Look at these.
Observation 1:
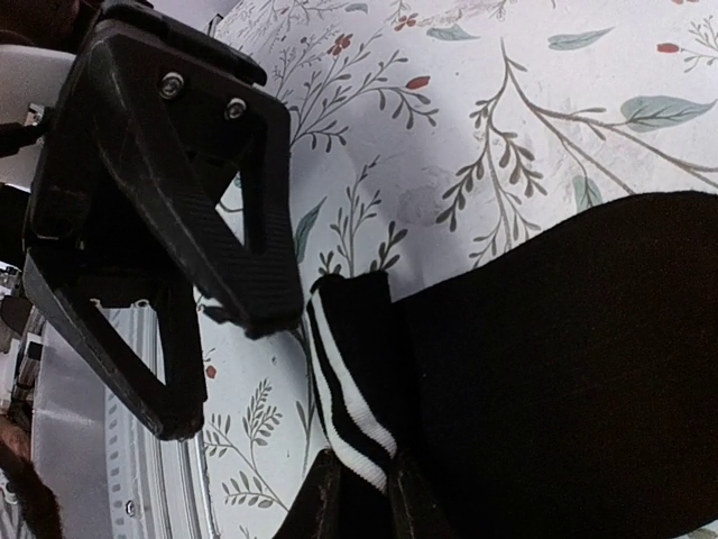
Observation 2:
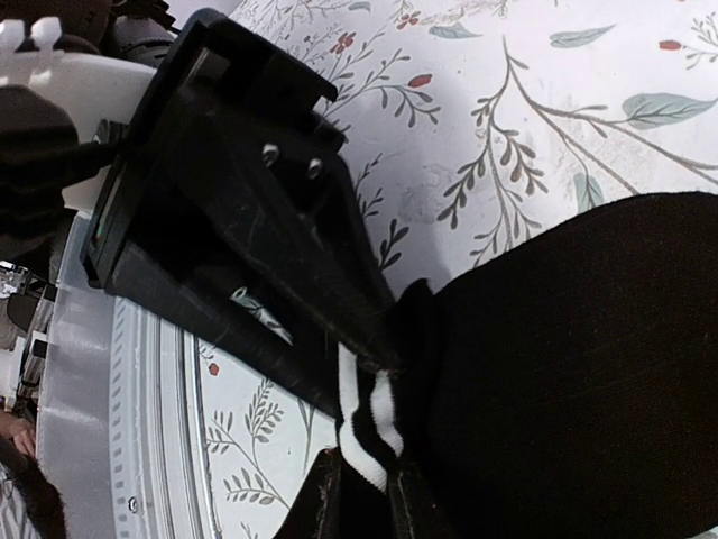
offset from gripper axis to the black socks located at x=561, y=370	4.5 cm to the right and 3.2 cm up
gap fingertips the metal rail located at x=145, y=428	16.2 cm
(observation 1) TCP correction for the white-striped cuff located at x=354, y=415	0.3 cm to the left and 1.8 cm up
